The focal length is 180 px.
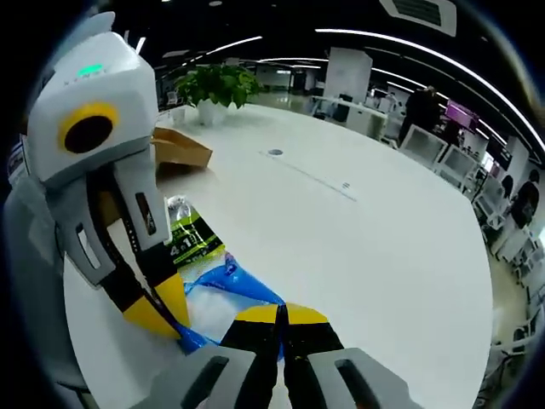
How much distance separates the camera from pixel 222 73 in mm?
514

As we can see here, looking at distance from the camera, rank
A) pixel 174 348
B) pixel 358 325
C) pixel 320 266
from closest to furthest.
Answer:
pixel 174 348
pixel 358 325
pixel 320 266

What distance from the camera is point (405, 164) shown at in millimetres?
580

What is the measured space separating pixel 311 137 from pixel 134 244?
0.650m

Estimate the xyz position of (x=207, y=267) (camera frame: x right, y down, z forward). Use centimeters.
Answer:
(-9.1, 6.1, 20.4)

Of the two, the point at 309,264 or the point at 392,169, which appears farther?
the point at 392,169

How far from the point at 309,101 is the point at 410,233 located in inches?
203.97

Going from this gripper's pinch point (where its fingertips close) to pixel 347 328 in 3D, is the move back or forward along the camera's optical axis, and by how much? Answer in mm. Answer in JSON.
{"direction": "forward", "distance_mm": 35}

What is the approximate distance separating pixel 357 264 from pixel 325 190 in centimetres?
17.4

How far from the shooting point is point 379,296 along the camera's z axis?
0.625 ft

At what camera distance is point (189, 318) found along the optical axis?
15.5cm

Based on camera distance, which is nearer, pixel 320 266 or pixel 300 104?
pixel 320 266

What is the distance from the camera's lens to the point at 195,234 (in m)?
0.237

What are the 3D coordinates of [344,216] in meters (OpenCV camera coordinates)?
(0.109, -0.003, 0.298)

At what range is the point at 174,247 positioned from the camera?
21.7 centimetres

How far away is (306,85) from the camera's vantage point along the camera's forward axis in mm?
4531

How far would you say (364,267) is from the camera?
0.733ft

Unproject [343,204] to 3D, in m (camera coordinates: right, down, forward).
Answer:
(0.117, -0.026, 0.322)

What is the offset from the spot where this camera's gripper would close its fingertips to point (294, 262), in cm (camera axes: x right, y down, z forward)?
(0.6, 0.1, 9.6)

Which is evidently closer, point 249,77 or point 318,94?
point 249,77

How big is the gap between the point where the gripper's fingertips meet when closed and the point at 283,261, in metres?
0.097

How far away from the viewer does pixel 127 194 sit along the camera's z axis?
0.075 meters

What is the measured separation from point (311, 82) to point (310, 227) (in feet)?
19.807

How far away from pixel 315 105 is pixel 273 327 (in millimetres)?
4928

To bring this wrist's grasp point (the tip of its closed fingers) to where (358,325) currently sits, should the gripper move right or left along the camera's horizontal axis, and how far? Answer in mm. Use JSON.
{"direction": "right", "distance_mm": 77}

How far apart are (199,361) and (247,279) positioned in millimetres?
94

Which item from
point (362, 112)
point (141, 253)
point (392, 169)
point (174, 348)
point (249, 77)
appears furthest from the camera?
point (362, 112)
